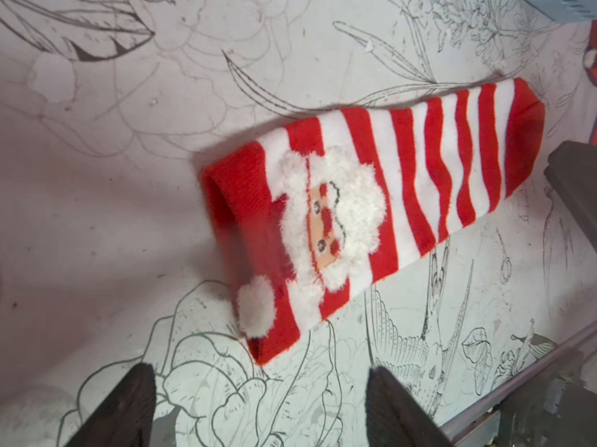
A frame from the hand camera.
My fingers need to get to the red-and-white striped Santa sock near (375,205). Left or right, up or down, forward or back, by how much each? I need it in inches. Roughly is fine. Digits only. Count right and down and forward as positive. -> (+2, +0, +3)
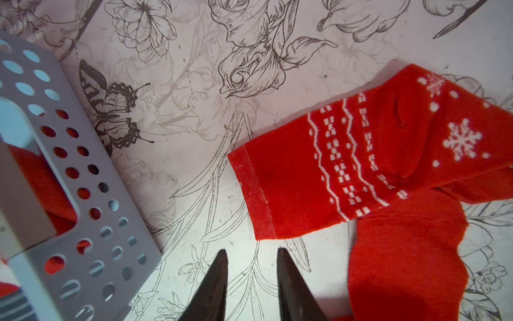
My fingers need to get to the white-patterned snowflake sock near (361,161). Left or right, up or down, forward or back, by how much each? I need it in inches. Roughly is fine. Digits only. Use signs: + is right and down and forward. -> (+3, -1, +2)
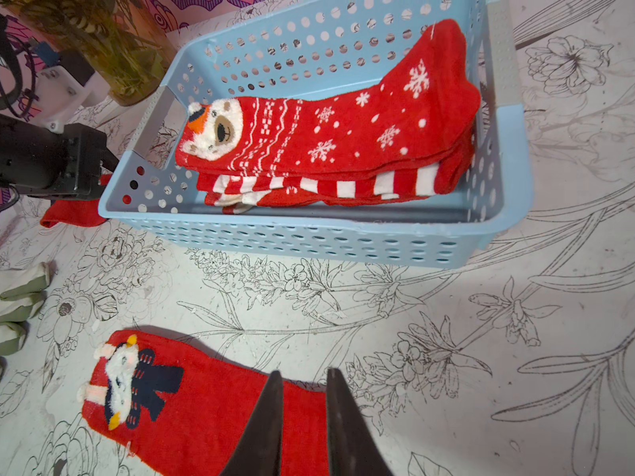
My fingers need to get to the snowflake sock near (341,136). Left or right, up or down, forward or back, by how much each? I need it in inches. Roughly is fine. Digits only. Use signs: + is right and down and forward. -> (+1, -2, +6)
